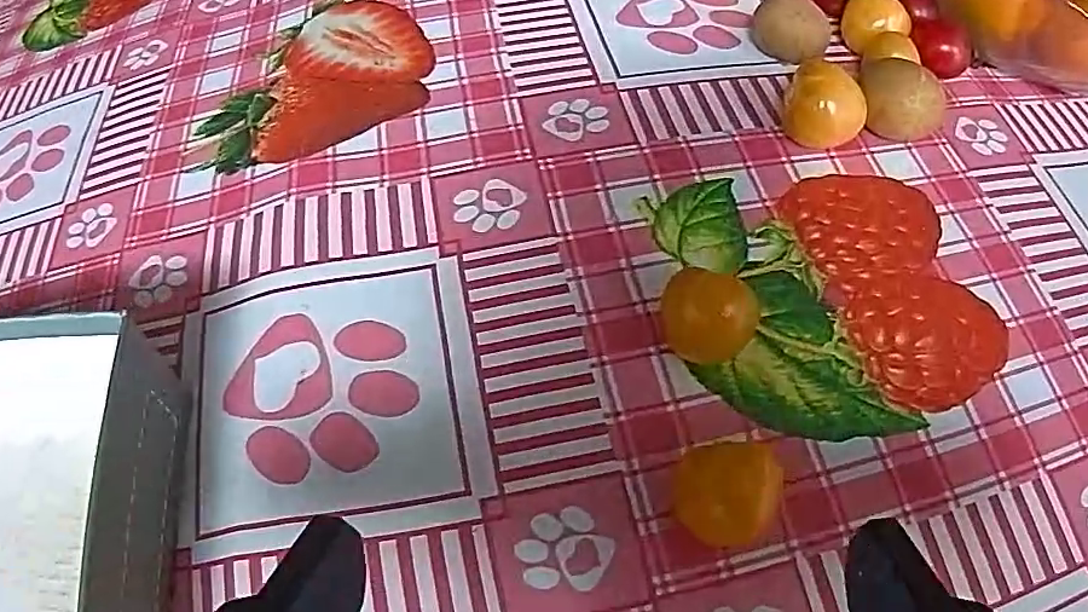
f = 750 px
1. If an object at the centre and the tray at pixel (119, 468) were listed from right to left, would the tray at pixel (119, 468) be listed after or before the centre object?
After.
2. If you guide a person facing the camera toward the tray at pixel (119, 468) by clock directions, with 12 straight ahead, is it closer to 3 o'clock or 9 o'clock?
3 o'clock.
